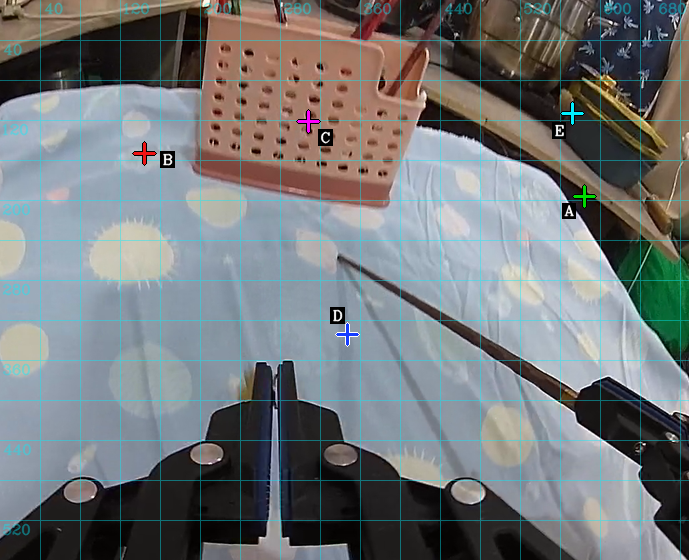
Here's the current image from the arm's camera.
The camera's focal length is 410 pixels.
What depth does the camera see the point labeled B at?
33.2 centimeters
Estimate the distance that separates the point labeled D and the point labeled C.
17.1 centimeters
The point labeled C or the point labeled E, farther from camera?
The point labeled E
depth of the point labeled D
27.3 centimeters
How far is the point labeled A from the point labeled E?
18.6 centimeters
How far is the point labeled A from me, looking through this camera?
70.1 centimeters
